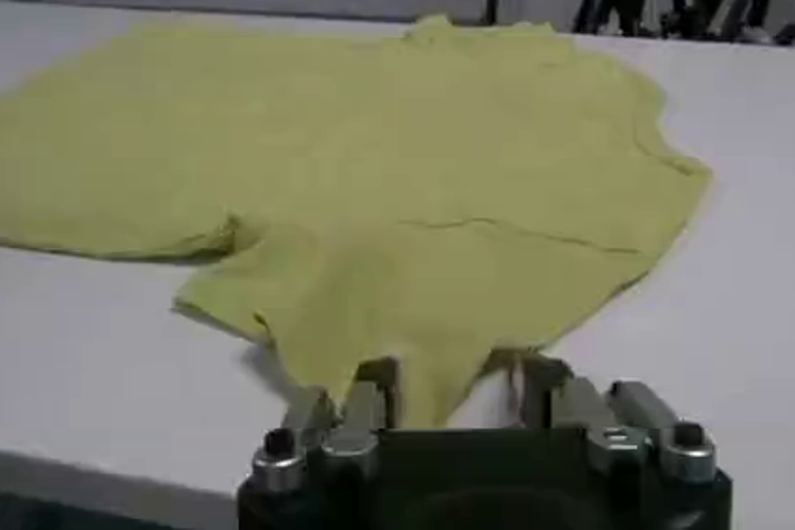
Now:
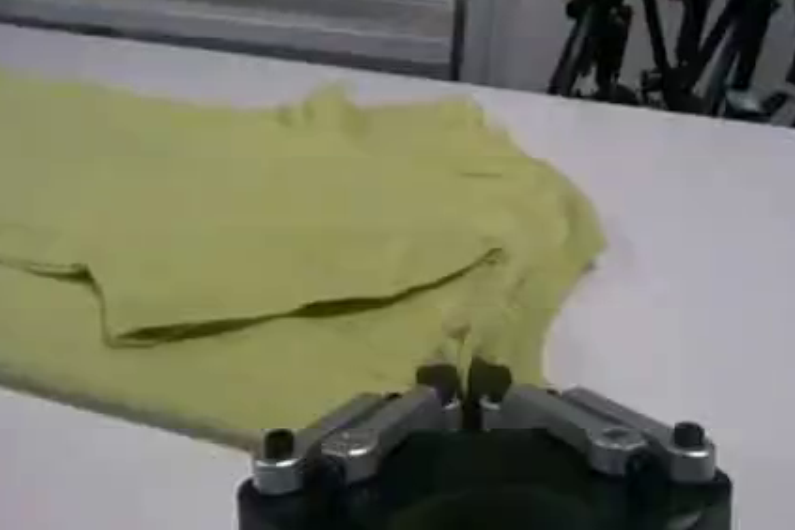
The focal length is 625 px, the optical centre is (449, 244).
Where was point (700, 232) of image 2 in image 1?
[748, 129]
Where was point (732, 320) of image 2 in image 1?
[784, 185]
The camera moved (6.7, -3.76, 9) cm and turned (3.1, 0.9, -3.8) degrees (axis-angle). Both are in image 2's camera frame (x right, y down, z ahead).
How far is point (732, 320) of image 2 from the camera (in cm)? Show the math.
In image 1: (784, 185)
Lens distortion: small
Corrected for the turn = (784, 185) rotated by (-3.1, -0.9, 3.8) degrees = (773, 241)
Parallax in y = 241 - 320 = -79 px
Pixels from centre = 241 - 244 = -3 px
Depth = (focal length × move down - pixels from centre × move ahead) / parallax = (625 × (-3.76) - (-3) × 9) / (-79) = (-2350 - (-27)) / (-79) = -2323 / (-79) = 29.4 cm
